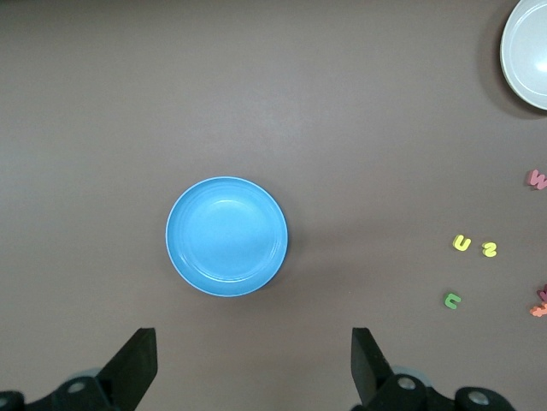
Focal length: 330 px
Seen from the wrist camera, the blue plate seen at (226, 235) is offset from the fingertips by 0.07 m to the left.
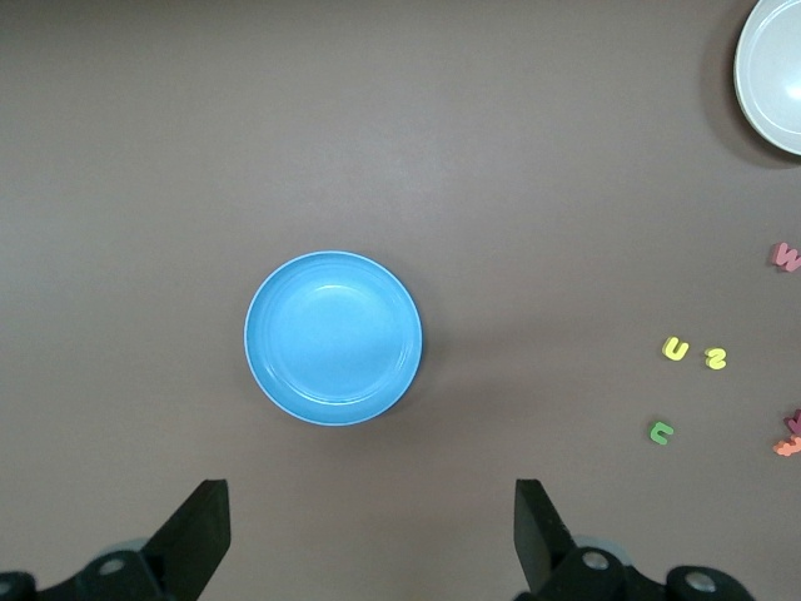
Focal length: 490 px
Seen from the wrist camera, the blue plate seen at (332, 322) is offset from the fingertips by 0.07 m to the left.
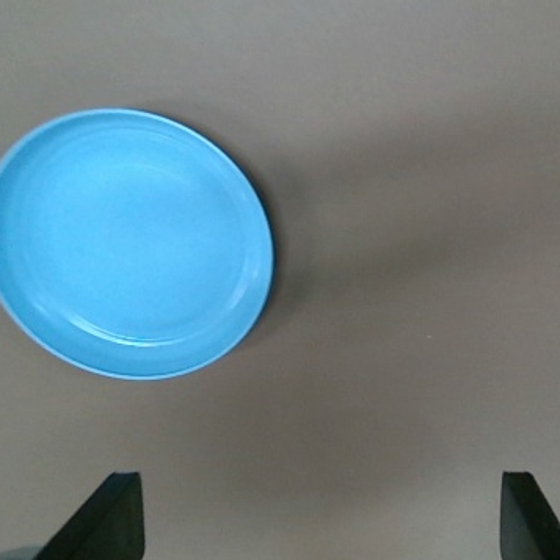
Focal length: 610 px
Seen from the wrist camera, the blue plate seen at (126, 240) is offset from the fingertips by 0.16 m to the left.
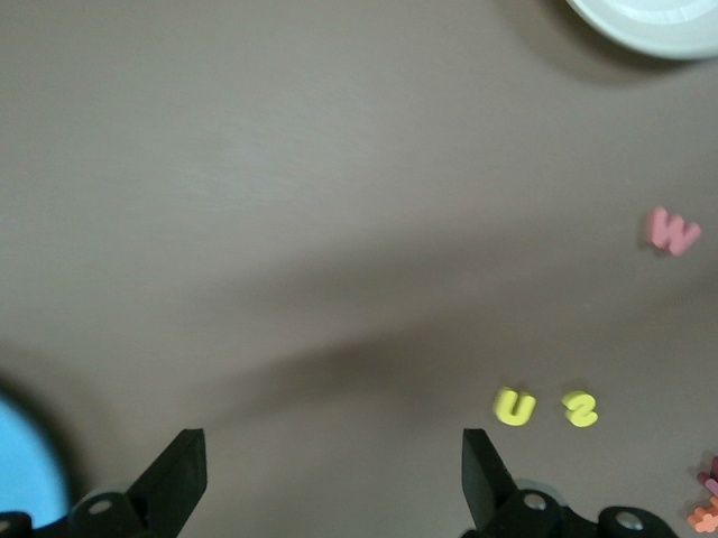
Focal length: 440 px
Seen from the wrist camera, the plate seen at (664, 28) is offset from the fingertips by 0.20 m to the right.
